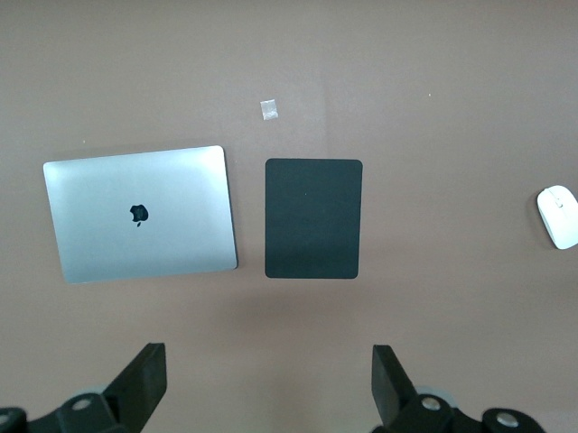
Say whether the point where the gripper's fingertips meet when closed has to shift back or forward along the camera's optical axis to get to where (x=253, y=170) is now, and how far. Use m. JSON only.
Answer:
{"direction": "forward", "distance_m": 0.428}

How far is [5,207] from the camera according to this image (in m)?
0.60

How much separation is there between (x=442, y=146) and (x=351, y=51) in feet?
0.72

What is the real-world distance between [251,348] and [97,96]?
50.9 cm

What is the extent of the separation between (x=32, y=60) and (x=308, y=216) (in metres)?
0.52

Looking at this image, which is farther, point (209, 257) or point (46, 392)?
point (46, 392)

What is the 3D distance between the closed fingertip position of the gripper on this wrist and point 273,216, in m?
0.45

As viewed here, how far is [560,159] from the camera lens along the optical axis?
59.3cm

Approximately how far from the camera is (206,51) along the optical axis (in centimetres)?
56.5

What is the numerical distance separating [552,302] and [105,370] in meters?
0.83

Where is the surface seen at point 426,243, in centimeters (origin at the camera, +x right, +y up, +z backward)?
(23.6, -4.0, -61.2)

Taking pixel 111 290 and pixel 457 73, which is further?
pixel 111 290

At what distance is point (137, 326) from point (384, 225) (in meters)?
0.48

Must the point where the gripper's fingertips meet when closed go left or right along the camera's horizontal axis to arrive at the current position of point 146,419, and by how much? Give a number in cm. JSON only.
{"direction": "left", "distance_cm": 4.4}

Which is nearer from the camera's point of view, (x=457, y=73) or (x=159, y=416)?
(x=457, y=73)

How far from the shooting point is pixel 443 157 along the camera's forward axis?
59.1 centimetres

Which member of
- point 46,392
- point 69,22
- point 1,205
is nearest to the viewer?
point 69,22

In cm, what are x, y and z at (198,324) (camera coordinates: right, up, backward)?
(-16.9, -18.8, -63.1)

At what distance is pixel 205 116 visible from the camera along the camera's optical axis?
0.58 meters

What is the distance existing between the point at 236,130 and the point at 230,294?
286 mm

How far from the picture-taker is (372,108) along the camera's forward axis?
57.9 cm

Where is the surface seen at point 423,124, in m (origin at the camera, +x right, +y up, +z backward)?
(0.220, 0.161, -0.583)

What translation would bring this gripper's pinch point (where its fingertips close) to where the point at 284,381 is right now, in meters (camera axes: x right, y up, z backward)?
(-0.002, -0.237, -0.484)

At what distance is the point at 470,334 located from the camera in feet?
2.09

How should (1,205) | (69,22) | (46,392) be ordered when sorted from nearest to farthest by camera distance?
(69,22) → (1,205) → (46,392)

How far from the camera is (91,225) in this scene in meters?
0.59

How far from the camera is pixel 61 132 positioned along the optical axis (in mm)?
582
